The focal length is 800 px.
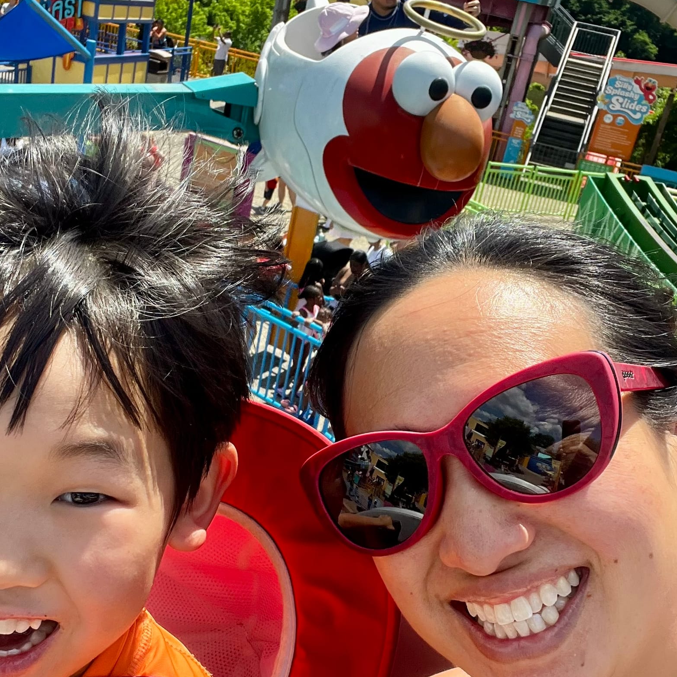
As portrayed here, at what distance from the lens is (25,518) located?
3.70 feet

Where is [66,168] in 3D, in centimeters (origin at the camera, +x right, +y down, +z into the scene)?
(-49, -31, 145)

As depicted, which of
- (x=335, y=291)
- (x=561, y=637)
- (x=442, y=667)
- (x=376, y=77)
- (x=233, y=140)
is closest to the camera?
(x=561, y=637)

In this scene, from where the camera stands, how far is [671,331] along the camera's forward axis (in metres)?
1.36

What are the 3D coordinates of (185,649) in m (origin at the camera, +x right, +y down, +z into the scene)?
(-0.30, 0.62, 1.56)

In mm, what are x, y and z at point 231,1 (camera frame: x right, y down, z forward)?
(-3725, -11747, 28519)

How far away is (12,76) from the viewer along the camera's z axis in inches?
515

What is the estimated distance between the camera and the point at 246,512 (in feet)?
5.81

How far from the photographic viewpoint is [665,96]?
25018 mm

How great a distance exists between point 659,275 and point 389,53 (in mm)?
3543

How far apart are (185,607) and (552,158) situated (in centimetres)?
1898

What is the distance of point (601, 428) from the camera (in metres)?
1.15

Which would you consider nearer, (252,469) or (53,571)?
(53,571)

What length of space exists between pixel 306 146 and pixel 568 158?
1562 centimetres

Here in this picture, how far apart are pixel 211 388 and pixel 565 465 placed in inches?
24.2

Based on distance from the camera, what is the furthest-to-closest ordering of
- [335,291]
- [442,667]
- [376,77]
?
[335,291] > [376,77] > [442,667]

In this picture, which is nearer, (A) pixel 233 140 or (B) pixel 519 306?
(B) pixel 519 306

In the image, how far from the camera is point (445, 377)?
4.00ft

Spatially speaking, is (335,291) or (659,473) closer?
(659,473)

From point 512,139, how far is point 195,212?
1649 centimetres

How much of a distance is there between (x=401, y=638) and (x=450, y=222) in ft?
3.05

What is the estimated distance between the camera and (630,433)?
3.89 ft

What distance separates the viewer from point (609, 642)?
113 cm
